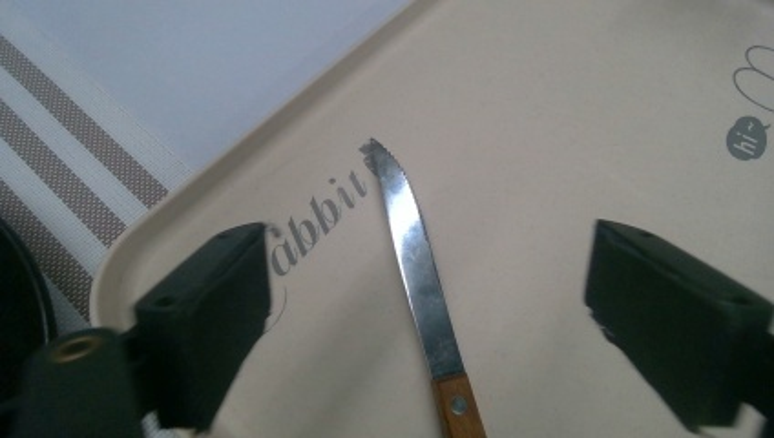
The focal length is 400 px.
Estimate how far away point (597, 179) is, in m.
0.190
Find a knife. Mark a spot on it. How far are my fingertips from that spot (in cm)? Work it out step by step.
Where the fingertips would meet: pixel (421, 245), depth ≈ 11.4 cm
Knife: pixel (453, 389), depth ≈ 14.8 cm
Ahead = object depth - fingertip depth = 14.8 - 11.4 = 3.4 cm
Right of the fingertips ≈ 1.5 cm
Down from the fingertips ≈ 5.7 cm
Total distance = sqrt(ahead^2 + right^2 + down^2) = sqrt(3.4^2 + 1.5^2 + 5.7^2) = 6.8 cm
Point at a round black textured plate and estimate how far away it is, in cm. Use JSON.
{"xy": [28, 327], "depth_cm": 13.3}
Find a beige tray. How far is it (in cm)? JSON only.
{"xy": [552, 110], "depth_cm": 20.6}
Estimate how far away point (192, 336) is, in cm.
6.7
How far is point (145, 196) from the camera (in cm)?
17.9
